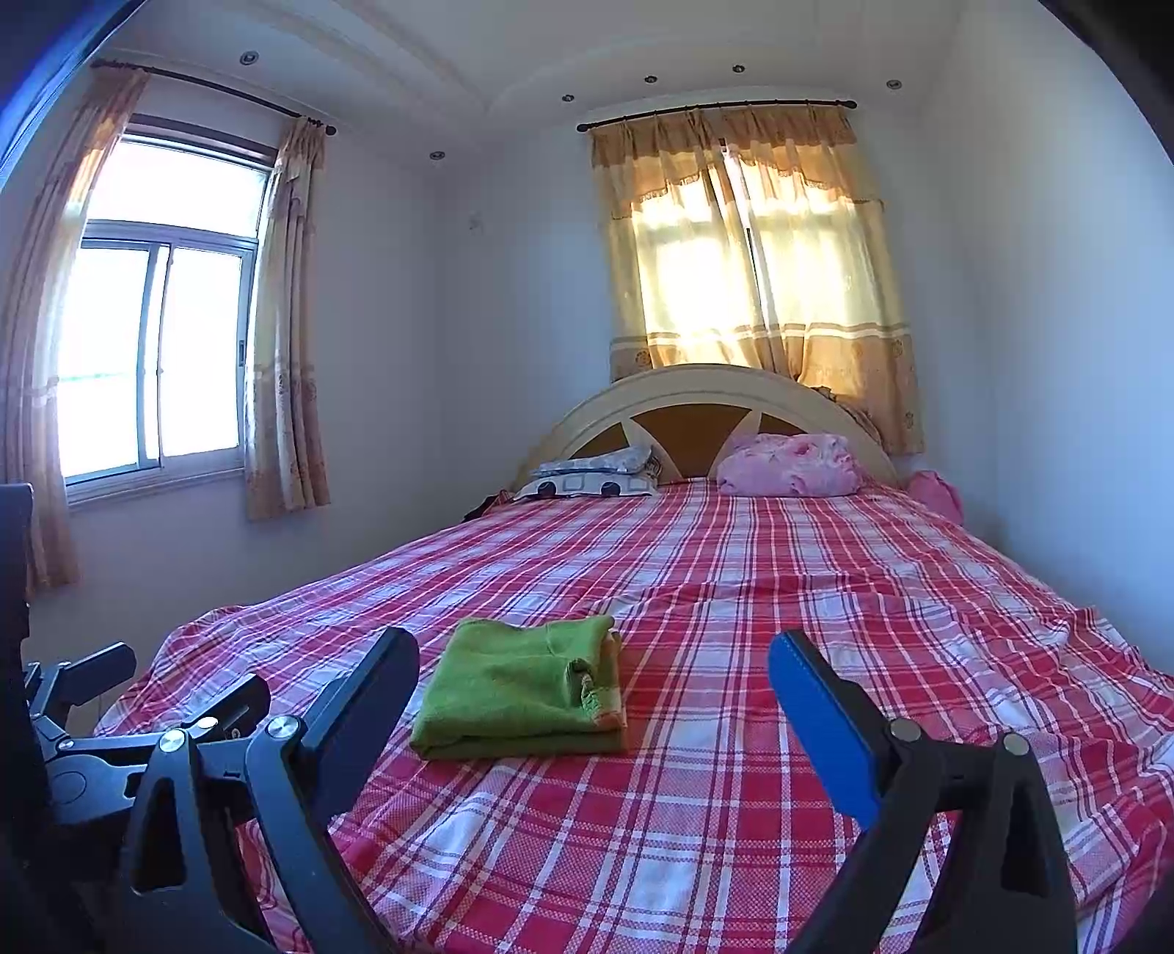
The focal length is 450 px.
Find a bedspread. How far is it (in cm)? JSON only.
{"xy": [703, 839], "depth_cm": 24.5}
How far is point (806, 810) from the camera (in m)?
0.252
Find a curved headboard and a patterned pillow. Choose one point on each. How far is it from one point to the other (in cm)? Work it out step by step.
Curved headboard: at (682, 409), depth ≈ 203.2 cm
Patterned pillow: at (560, 485), depth ≈ 189.9 cm
Gap across the image ≈ 66.1 cm
Depth gap = 203.2 − 189.9 = 13.3 cm
Total distance = √(gap across the image² + depth gap²) = √(66.1² + 13.3²) = 67.4 cm
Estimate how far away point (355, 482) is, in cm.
193.1
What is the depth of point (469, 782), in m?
0.318
